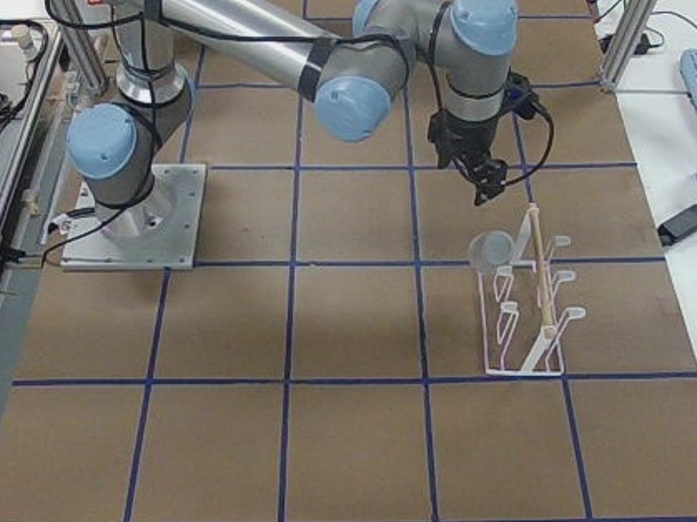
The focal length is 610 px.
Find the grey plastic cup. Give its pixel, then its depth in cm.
(491, 250), 101.3 cm
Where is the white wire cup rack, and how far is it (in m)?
(523, 320), 1.110 m
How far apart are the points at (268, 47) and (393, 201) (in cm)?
60.4
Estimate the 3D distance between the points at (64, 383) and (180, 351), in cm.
20.1
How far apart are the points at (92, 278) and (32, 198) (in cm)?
132.0
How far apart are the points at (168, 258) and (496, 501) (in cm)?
73.0
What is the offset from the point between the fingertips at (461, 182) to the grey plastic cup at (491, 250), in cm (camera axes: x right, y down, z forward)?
5.7, 10.5, 4.1
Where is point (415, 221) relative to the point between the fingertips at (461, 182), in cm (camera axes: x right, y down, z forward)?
-4.8, 3.4, 25.3
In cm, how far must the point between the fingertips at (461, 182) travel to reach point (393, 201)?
29.1
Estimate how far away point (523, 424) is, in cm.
101.9
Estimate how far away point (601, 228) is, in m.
1.213
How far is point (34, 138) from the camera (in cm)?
228.8
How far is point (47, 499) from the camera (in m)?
0.962
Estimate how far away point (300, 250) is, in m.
1.192
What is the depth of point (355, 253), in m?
1.188
